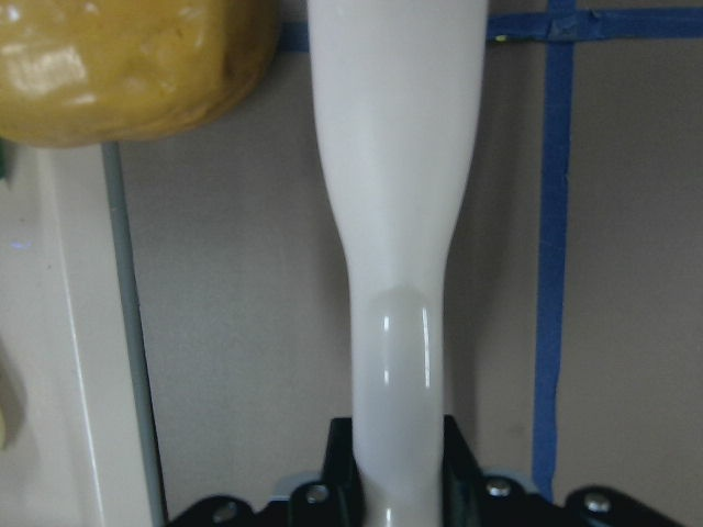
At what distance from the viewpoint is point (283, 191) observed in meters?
0.18

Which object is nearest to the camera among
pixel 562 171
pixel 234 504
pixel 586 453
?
pixel 234 504

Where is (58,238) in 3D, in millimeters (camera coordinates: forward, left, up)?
(175, 101, 9)

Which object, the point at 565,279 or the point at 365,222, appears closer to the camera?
the point at 365,222

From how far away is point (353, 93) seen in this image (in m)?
0.12

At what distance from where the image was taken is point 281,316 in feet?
0.61

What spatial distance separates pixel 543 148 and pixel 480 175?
0.076 ft

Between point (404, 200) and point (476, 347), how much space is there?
0.09m

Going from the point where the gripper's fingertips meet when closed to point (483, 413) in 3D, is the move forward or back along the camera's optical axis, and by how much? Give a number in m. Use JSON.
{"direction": "forward", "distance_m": 0.036}

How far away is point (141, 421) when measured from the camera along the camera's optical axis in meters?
0.19

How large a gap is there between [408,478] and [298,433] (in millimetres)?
77

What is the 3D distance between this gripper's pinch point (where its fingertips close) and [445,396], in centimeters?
4.2

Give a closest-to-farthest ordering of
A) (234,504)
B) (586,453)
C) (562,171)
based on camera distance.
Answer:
(234,504), (562,171), (586,453)

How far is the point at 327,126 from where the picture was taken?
0.405 feet

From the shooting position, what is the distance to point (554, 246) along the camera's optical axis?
182 millimetres

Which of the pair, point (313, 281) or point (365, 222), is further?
point (313, 281)

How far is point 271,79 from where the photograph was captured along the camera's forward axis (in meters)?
0.17

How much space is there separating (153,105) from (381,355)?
0.277 feet

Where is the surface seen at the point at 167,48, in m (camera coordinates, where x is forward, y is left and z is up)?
(0.122, 0.044, 0.052)

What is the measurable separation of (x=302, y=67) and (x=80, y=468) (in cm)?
16.8

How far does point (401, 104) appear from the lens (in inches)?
4.55

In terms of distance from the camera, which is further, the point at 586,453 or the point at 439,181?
the point at 586,453

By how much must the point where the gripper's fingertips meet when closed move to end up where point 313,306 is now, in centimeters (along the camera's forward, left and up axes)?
(2.5, 2.7, 4.3)

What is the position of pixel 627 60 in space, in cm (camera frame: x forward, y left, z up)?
(17.2, -9.3, 6.9)

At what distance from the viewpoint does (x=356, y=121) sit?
119 millimetres

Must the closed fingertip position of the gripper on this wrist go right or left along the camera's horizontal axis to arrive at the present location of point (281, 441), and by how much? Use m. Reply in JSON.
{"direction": "left", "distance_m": 0.040}

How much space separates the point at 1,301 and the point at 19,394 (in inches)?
1.39
